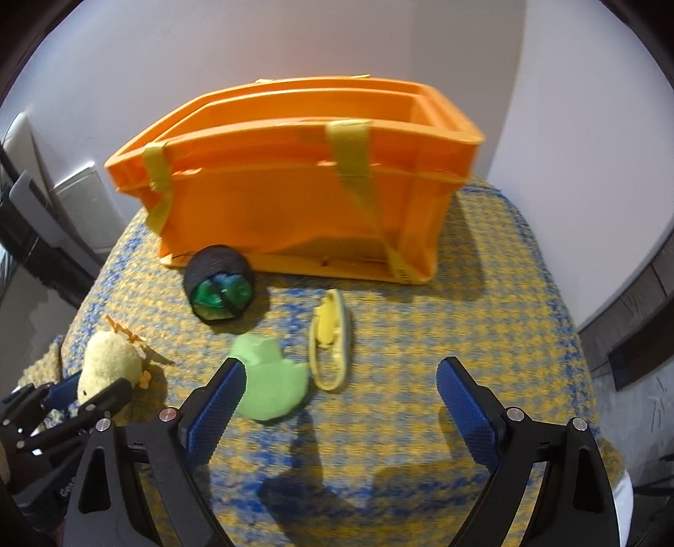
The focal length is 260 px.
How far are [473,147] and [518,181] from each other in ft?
0.940

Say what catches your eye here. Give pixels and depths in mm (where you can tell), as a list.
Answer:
- yellow slipper-like toy (331, 341)
- orange bag (295, 202): 157 mm
- green soft toy (270, 387)
- yellow-and-blue knitted cloth (464, 320): 215 mm

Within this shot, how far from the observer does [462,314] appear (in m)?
0.219

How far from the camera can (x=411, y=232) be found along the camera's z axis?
0.169 m

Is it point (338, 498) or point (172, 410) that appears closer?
point (172, 410)

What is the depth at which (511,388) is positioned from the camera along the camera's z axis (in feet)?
0.571

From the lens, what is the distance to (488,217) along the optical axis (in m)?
0.303

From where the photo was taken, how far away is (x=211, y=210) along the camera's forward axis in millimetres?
162

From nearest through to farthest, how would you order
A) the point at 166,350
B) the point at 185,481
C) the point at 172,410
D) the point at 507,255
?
the point at 185,481, the point at 172,410, the point at 166,350, the point at 507,255

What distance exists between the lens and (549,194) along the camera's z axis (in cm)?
23.1

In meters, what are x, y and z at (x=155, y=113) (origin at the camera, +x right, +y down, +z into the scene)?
(-0.261, -0.244, 0.220)

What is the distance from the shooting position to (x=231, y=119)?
0.748 feet

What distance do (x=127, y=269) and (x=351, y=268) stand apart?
0.255 m

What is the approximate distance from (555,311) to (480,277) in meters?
0.107

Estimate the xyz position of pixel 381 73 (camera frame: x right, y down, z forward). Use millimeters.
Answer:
(56, -317, 273)

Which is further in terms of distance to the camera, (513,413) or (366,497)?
(366,497)

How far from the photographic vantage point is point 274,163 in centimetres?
12.5

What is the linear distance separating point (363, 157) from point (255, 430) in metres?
0.183
